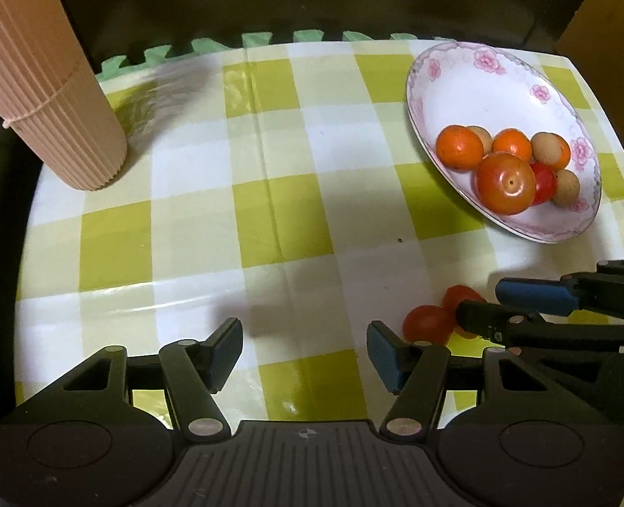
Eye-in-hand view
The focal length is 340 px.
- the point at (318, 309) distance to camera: 7.5 inches.
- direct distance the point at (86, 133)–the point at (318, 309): 6.7 inches.
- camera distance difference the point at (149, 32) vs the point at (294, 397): 2.0 inches.
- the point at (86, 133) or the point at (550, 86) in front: The point at (86, 133).
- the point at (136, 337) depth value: 6.9 inches.
